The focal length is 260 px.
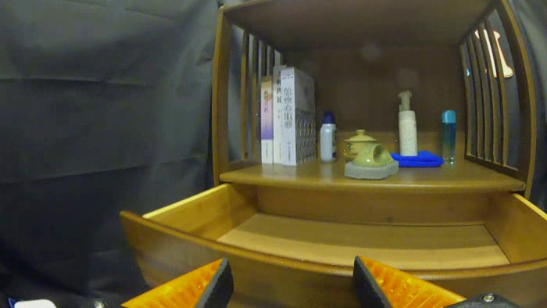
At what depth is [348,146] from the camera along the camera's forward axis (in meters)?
0.587

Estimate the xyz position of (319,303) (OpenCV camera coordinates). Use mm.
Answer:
(33, 131, 161)

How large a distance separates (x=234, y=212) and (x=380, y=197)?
0.273 meters

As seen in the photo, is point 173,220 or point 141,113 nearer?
point 173,220

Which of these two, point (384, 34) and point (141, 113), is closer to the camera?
point (384, 34)

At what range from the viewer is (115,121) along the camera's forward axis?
788 millimetres

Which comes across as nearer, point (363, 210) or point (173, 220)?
point (173, 220)

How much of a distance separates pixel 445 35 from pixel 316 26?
33.9 centimetres

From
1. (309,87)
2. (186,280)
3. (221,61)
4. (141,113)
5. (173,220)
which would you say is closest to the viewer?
(186,280)

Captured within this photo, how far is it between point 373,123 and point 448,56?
33.2 cm

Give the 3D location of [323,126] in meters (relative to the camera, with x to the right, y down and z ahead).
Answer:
(0.119, -0.076, 0.598)

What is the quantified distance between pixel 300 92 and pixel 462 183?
16.09 inches

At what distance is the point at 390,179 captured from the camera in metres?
0.378

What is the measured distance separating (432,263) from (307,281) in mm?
236

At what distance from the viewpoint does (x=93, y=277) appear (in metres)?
0.713

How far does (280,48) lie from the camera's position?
2.271ft

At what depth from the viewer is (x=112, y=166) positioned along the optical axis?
78.6cm

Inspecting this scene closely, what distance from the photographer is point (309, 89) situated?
63.9 centimetres

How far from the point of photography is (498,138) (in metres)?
0.371

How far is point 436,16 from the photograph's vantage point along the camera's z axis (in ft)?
1.291

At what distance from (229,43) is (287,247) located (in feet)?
1.435

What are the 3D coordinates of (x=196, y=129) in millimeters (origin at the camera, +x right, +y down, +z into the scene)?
(-343, -125, 1101)

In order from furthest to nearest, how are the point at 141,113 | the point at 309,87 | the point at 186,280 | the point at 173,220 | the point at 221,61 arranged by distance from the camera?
the point at 141,113 > the point at 309,87 > the point at 221,61 > the point at 173,220 > the point at 186,280
